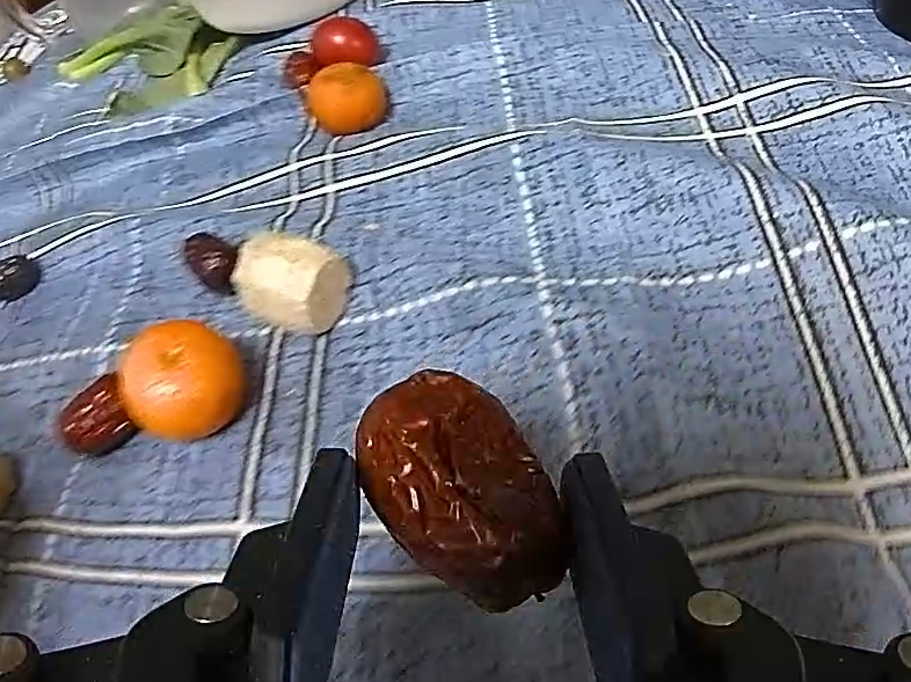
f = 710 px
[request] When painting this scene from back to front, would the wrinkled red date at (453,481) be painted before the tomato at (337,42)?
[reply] no
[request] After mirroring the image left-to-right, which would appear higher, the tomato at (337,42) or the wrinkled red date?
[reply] the tomato
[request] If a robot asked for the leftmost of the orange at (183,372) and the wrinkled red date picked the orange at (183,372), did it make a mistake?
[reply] no
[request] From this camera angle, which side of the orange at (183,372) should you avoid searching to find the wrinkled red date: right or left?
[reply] left
